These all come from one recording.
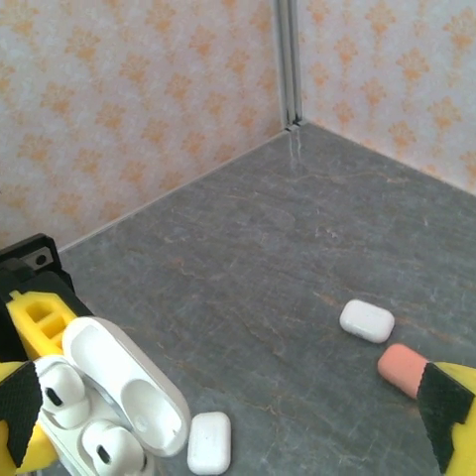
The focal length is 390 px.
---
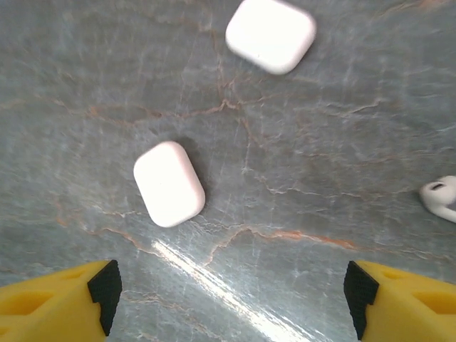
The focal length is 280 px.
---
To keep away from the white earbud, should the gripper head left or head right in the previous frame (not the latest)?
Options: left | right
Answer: right
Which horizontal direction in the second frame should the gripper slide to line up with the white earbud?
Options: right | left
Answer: right
